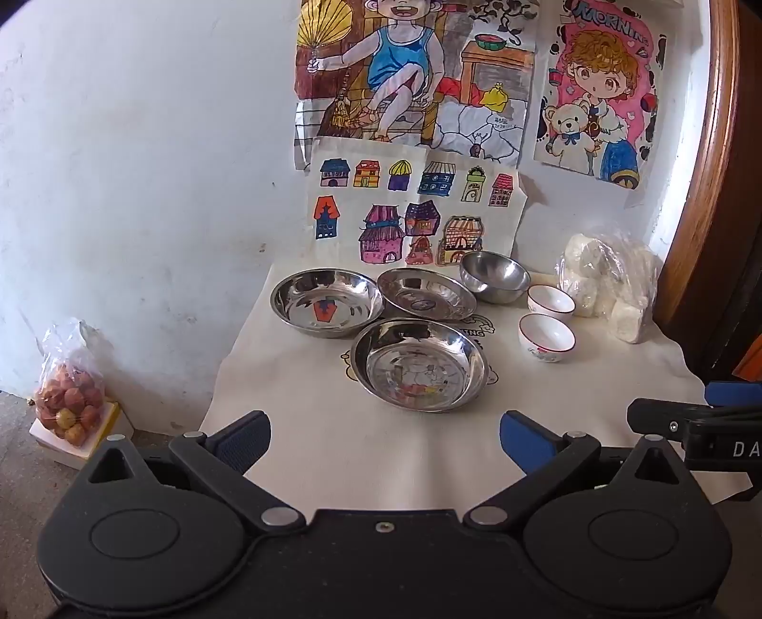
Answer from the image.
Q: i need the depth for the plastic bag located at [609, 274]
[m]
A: 0.502 m
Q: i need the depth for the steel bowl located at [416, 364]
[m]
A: 0.430 m
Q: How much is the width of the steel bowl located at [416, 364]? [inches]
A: 6.3 in
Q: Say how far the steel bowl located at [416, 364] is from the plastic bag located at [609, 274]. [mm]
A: 371 mm
